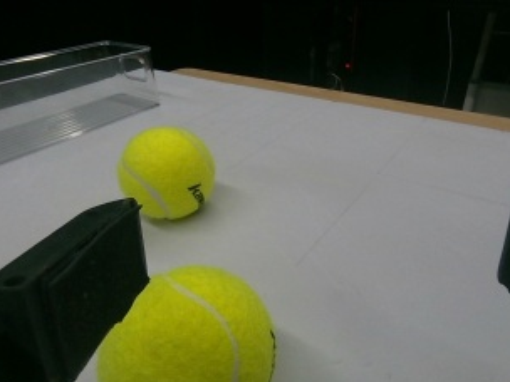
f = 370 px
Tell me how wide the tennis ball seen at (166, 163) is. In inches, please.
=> 2.4
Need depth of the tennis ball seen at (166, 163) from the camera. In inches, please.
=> 9.3
